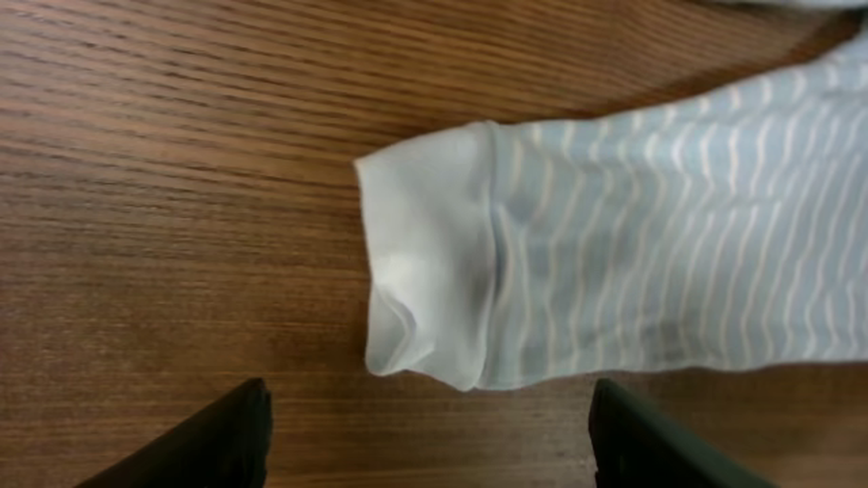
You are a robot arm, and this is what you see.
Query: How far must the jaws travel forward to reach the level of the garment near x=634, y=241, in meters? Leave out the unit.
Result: 0.059
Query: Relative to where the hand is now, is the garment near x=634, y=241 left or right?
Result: right
